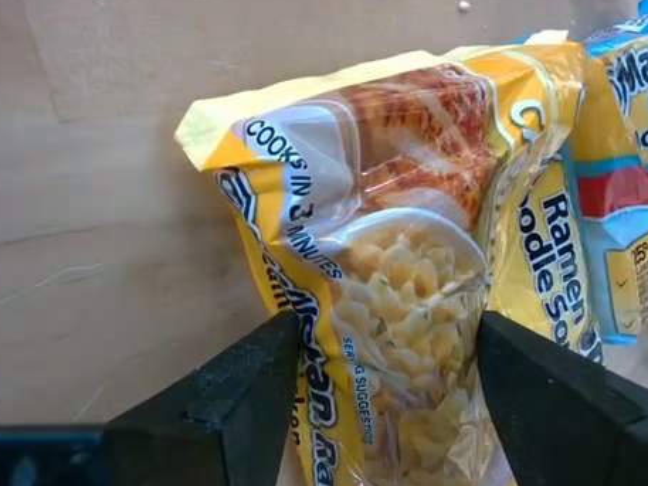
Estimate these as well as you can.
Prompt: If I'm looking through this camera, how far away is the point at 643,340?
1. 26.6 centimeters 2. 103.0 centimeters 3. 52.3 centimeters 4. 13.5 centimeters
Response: 1.

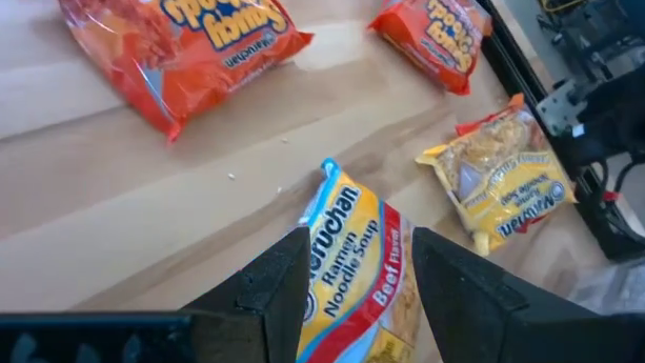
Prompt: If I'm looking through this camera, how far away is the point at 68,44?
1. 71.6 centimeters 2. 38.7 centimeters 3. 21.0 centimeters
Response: 3.

